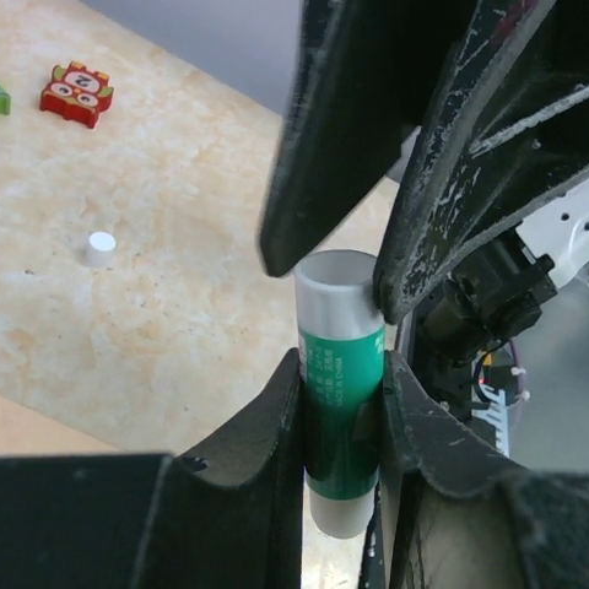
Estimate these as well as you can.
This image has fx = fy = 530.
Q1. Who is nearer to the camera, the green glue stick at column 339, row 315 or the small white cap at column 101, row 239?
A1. The green glue stick

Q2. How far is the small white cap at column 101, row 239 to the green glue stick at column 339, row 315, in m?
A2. Roughly 0.36 metres

